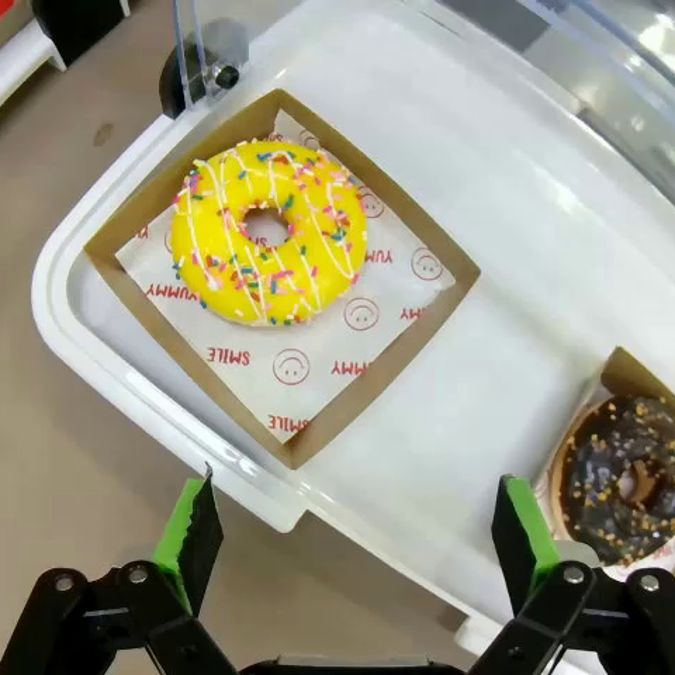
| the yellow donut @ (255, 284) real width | 9 cm |
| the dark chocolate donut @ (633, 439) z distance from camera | 23 cm |
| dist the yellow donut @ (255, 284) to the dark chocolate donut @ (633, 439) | 20 cm |
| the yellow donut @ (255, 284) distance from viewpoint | 22 cm |
